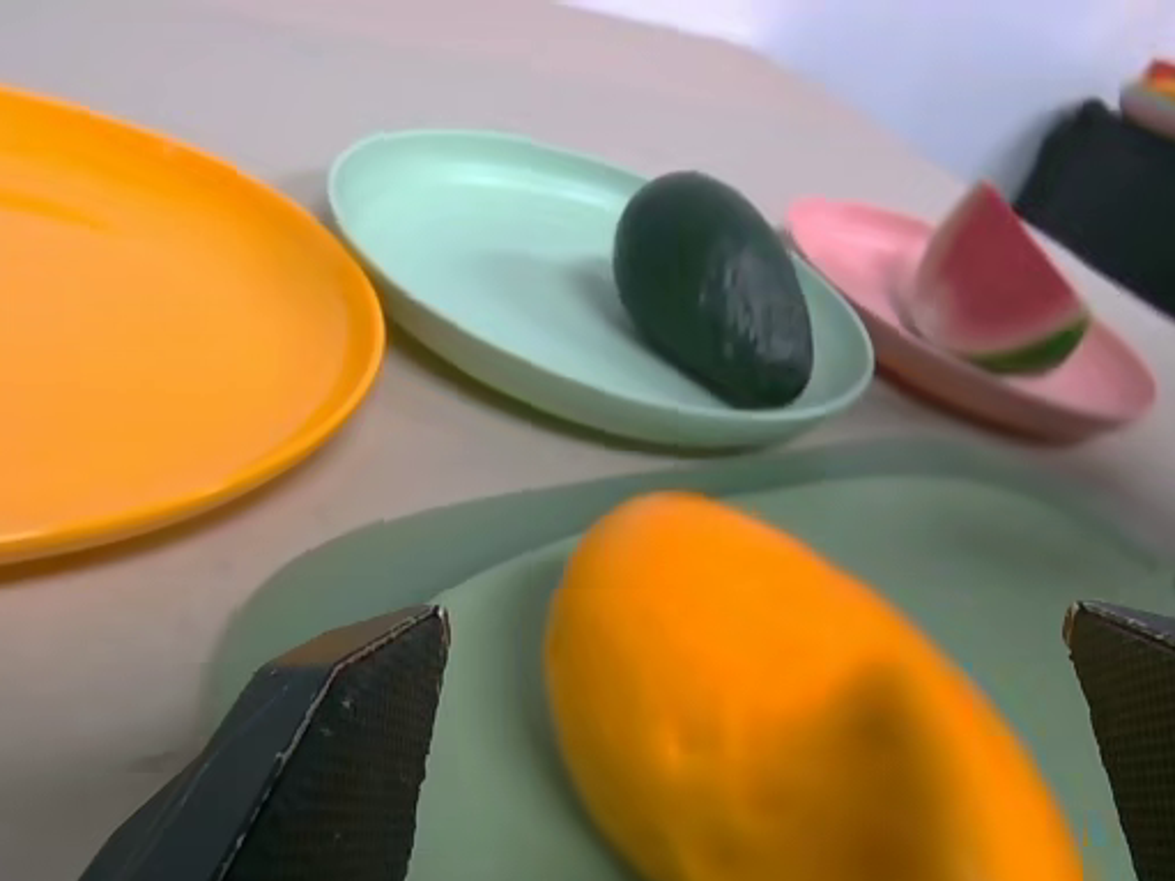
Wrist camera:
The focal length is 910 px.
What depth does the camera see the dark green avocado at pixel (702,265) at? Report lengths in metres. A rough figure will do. Maybe 0.29m.
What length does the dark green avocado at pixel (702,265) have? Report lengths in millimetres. Estimated 86mm.
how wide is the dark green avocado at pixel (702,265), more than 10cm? No.
